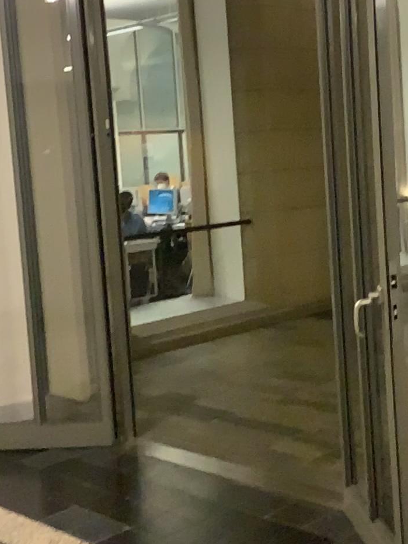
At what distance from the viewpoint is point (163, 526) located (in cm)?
392

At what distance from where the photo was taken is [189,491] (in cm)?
428

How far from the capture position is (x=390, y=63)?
2.92 meters

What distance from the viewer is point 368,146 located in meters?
2.96

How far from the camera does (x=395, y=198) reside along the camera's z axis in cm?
304

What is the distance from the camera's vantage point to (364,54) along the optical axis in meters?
2.93

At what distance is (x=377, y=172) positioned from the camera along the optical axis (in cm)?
298

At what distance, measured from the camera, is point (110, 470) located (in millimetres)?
4651

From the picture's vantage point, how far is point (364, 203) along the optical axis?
303 centimetres
